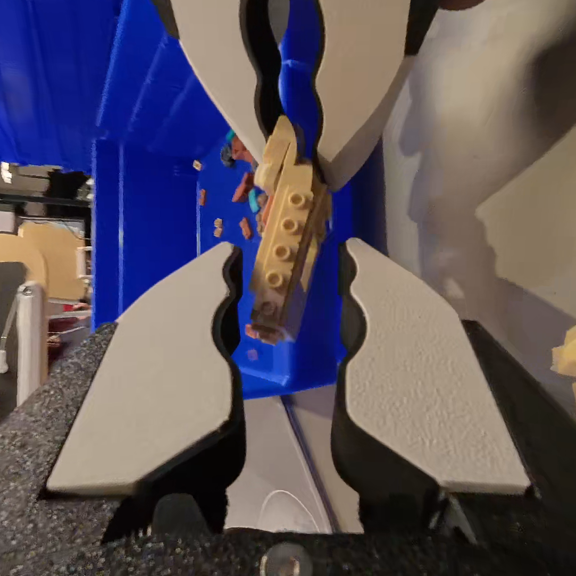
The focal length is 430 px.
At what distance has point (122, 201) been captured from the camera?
1.363 ft

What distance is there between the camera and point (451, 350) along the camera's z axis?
0.086 m

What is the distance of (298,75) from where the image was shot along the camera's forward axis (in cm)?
18.6

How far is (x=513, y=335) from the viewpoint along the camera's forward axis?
0.144 metres

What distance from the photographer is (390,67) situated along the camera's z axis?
0.109m

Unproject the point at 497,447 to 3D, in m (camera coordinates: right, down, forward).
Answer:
(0.033, 0.025, 0.068)

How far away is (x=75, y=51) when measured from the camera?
321 millimetres

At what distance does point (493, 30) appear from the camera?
0.492ft

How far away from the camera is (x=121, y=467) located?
0.216ft

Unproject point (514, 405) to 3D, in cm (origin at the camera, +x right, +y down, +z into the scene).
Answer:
(3.9, 2.0, 7.5)

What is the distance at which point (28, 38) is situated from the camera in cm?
30.5

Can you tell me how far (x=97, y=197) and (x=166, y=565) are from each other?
0.417 m

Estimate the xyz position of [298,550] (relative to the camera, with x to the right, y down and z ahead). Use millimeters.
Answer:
(1, 32, 53)
